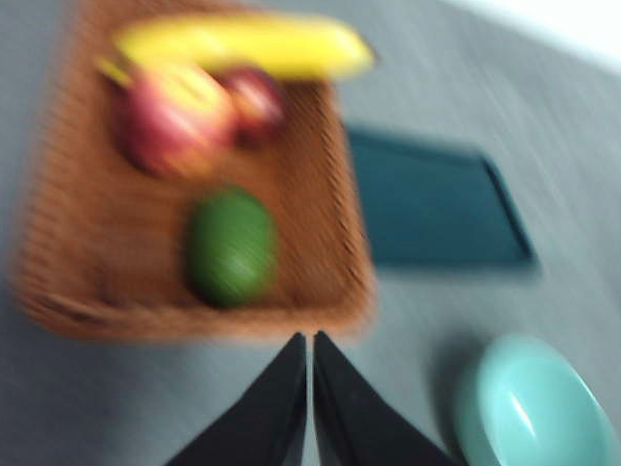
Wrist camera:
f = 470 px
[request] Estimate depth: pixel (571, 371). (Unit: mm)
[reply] 365 mm
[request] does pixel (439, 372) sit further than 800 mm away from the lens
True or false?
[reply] false
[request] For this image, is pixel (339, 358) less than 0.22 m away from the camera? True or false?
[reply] true
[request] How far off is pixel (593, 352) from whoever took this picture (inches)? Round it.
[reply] 19 in
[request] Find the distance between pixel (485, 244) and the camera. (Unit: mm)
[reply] 473 mm
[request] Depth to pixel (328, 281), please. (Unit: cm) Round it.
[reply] 31 cm
